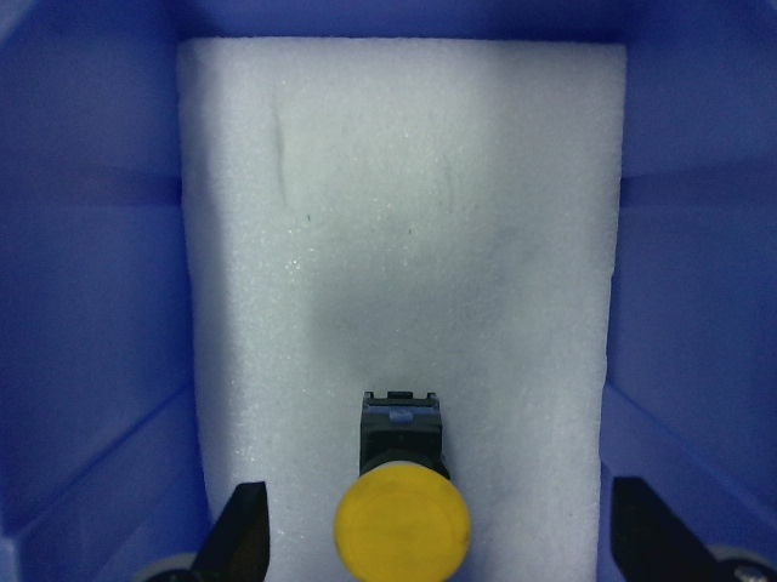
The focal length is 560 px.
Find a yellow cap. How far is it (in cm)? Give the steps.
Pixel: (403, 518)
Edge pixels: (335, 522), (469, 522)
Size in pixels = 469 - 335 = 134 px
Actual size ≈ 3.7 cm
Distance from the camera = focal length × actual size / size in pixels = 560 × 3.7 / 134 = 15.5 cm
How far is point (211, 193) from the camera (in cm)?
21.8
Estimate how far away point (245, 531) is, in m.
0.125
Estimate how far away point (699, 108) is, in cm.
16.5
